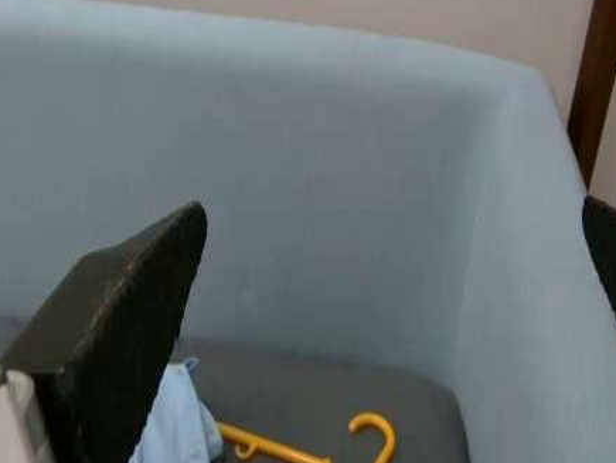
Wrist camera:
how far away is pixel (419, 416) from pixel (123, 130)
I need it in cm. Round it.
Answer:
53
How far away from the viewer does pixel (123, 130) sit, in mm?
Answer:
706
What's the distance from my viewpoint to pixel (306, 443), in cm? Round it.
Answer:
57
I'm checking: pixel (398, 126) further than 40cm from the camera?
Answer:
yes
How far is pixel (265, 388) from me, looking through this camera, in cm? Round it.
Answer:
66
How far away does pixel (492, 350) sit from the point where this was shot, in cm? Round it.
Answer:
54
